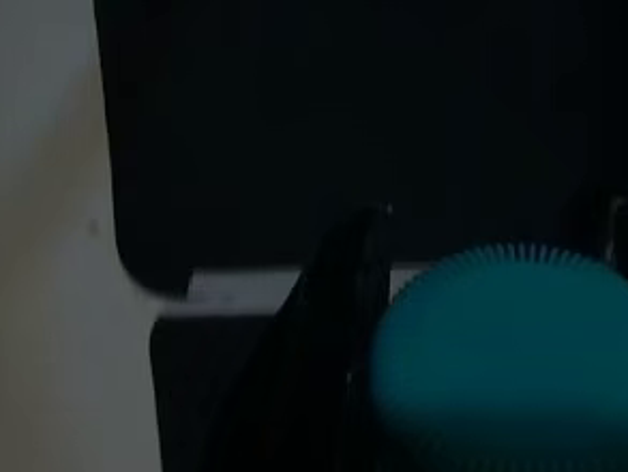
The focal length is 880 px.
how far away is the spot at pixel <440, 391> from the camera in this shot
About 7.3 cm from the camera.

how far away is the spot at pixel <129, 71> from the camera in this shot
About 59.0 cm from the camera.

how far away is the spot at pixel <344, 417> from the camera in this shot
About 7.5 cm from the camera.

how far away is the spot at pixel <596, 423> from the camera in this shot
About 6.9 cm from the camera.

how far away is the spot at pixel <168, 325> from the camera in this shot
About 63.8 cm from the camera.

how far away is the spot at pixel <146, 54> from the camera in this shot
About 58.2 cm from the camera.

